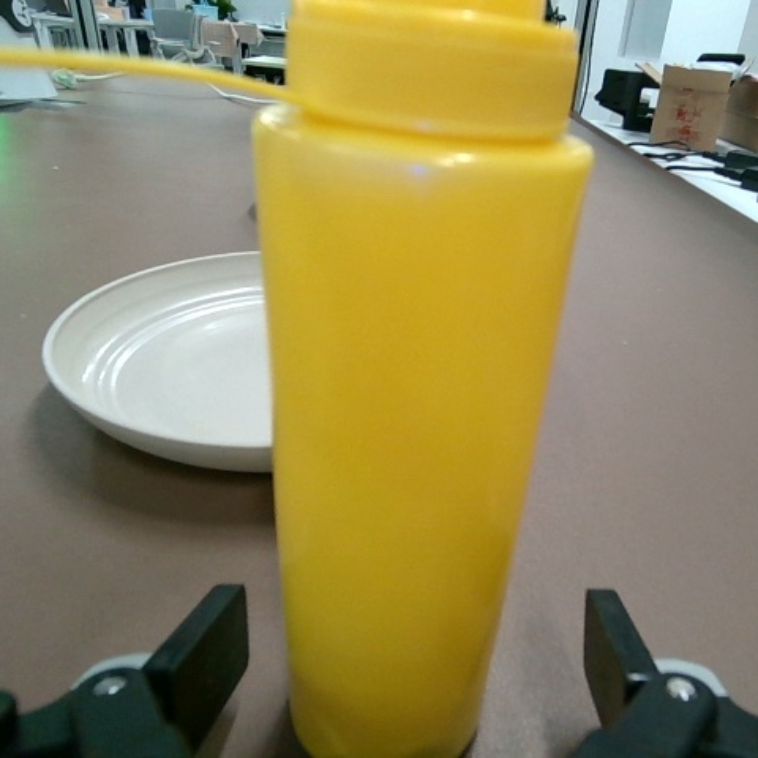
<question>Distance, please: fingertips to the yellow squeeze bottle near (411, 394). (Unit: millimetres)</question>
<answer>100 millimetres in a straight line.</answer>
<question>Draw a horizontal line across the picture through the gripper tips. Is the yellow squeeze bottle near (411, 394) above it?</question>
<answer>Yes.</answer>
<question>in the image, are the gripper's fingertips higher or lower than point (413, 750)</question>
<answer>In the image, the gripper's fingertips appear higher than point (413, 750).</answer>
